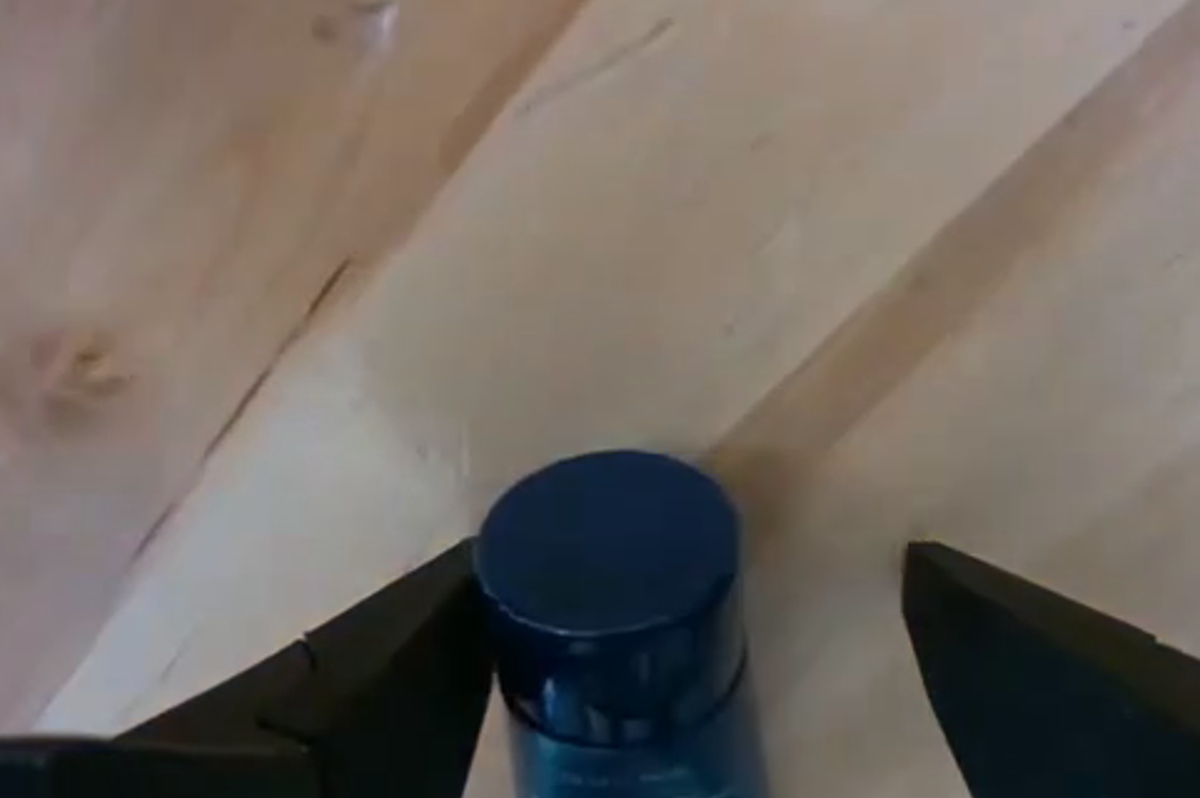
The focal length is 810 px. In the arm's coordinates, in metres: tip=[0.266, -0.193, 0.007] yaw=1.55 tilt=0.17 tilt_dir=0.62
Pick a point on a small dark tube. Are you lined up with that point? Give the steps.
Small dark tube: at (622, 649)
Where the gripper would land: (705, 573)
Error right in the image: about -0.013 m
Error up in the image: about 0.009 m (measured in the arm's xy plane; from this camera angle, the point appears below the landing spot)
Image right, in the arm's axes = (cos(yaw), sin(yaw)) = (cos(1.55), sin(1.55)) = (0.021, 1.000)
Image up, in the arm's axes = (-sin(yaw), cos(yaw)) = (-1.000, 0.021)
Move = error right * image right + error up * image up = -0.013 * (0.021, 1.000) + 0.009 * (-1.000, 0.021) = (-0.009, -0.013) m
New position = tip + move = (0.266, -0.193) + (-0.009, -0.013) = (0.257, -0.206) m
Length of the move = sqrt((-0.009)^2 + (-0.013)^2) = 0.016 m
Lined up (within 0.02 m)? 0.016 < 0.02, so yes
